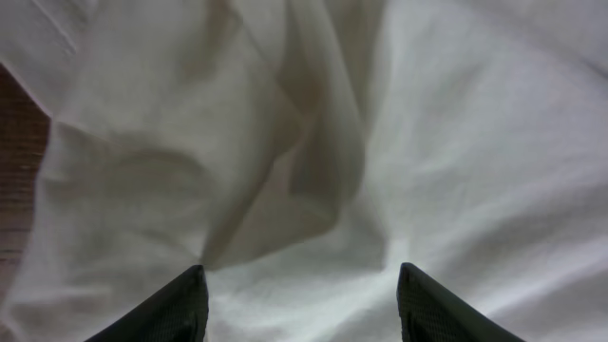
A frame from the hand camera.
From this vantage point, how far off is the rumpled white cloth at 284,162 (centimetres)? Roughly is fine. Say it as you would aloud.
Answer: Ten centimetres.
Determine the distance from the surface at 541,194 to the rumpled white cloth at 284,162. Answer in centimetres. Roughly is fine. Say it as you would aloud.
Answer: Nine centimetres.
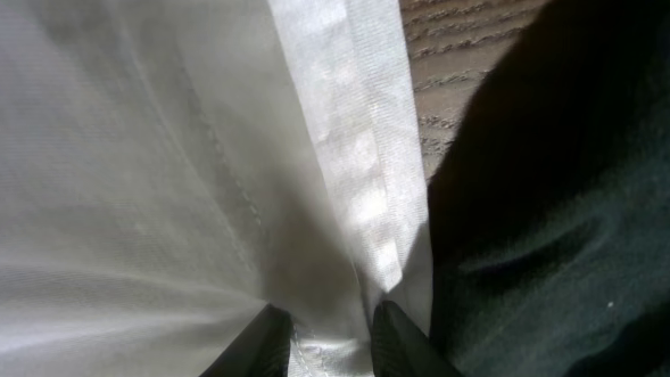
From this vantage point, how far off is the pinched hem at 336,359 (centimetres)? Roughly is fine. Say it as you would aloud.
Answer: Eleven centimetres.
Determine the distance from the pinched hem at 336,359 to the white hem at 345,150. Answer in centimetres. Roughly is fine. Say it as you would aloud.
Answer: Six centimetres.
